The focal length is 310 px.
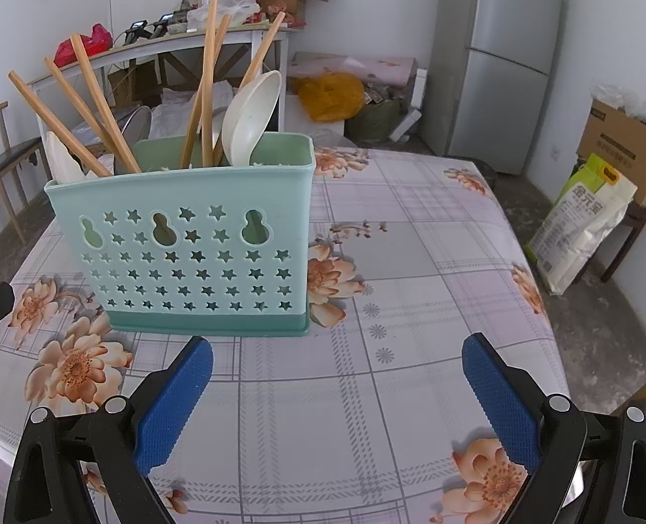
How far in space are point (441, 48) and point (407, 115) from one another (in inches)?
20.78

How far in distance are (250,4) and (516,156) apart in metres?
1.696

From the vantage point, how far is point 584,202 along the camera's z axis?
80.6 centimetres

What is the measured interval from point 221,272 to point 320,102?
1573mm

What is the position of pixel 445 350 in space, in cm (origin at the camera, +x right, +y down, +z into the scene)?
(10.2, 7.5, 23.8)

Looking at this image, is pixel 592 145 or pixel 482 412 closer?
pixel 482 412

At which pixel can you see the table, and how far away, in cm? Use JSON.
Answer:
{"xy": [406, 276], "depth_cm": 30.4}

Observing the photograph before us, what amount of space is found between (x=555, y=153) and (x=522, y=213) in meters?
0.511

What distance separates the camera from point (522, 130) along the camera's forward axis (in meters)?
1.467

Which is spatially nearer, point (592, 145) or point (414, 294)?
point (414, 294)

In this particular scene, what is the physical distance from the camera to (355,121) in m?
1.697

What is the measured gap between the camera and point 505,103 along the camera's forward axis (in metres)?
1.371

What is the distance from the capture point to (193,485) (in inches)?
5.75

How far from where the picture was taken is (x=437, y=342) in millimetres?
245

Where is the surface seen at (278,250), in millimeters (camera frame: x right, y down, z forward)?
(-28, -7, 190)

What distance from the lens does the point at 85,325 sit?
0.748ft

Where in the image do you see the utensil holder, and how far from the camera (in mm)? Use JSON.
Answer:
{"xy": [189, 246], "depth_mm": 182}

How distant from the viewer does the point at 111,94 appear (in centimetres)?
137.5

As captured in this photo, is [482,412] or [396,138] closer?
[482,412]
